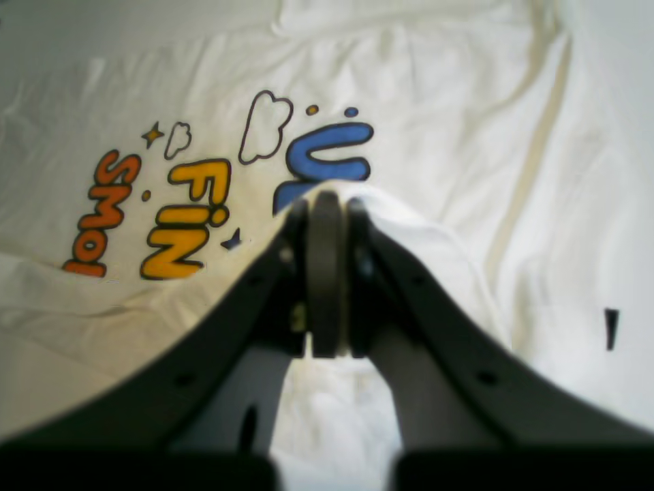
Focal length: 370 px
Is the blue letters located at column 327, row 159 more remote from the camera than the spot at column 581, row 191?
Yes
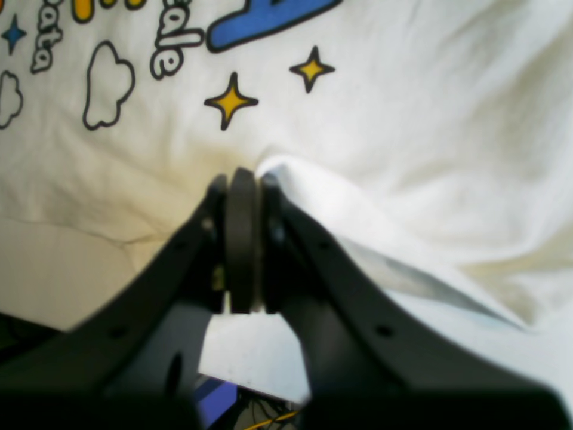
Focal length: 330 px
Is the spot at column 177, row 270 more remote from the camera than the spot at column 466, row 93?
No
